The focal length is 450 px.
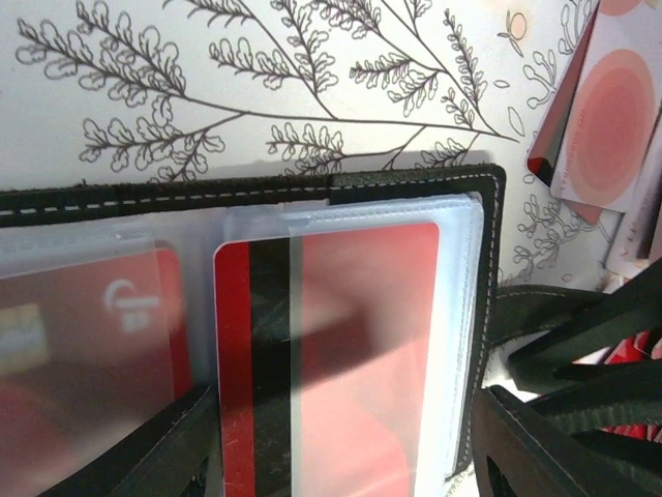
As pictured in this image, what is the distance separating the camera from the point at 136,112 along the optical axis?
8.0cm

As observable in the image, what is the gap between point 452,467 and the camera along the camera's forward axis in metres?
0.15

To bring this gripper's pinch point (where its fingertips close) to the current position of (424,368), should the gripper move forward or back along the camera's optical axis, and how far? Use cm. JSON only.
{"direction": "forward", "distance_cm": 3.1}

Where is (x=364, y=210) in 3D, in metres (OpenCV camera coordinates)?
(0.008, -0.009, 0.104)

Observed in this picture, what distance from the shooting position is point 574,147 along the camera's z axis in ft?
0.48

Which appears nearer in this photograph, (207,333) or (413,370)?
(207,333)

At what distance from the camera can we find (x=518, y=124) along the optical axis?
131 millimetres

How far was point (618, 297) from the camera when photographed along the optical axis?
0.14 meters

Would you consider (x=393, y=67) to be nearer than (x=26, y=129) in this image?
No

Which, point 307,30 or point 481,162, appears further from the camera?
point 481,162

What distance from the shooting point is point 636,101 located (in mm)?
159

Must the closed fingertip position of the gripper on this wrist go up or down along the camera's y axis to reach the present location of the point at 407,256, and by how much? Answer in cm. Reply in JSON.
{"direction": "up", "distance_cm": 3.2}

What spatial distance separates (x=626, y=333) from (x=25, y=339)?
0.16 metres

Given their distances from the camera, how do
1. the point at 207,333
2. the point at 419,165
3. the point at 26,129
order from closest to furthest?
1. the point at 26,129
2. the point at 207,333
3. the point at 419,165

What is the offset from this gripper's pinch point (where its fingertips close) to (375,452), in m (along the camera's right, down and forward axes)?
(0.008, 0.023, 0.030)

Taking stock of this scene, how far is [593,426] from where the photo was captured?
123mm

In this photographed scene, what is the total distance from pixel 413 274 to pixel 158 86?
0.235 feet

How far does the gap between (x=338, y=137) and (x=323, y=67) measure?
0.01 metres

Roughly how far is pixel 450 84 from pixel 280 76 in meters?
0.05

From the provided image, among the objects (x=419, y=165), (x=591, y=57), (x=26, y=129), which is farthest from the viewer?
(x=591, y=57)

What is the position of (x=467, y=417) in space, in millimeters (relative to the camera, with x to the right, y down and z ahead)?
(44, 54, 142)

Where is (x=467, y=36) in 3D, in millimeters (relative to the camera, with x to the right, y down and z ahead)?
(35, -54, 113)

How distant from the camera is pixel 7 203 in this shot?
0.07 meters

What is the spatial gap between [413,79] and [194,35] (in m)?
0.05

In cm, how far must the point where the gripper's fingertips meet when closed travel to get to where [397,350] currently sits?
2.8

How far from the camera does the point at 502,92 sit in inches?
4.90

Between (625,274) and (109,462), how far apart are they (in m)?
0.20
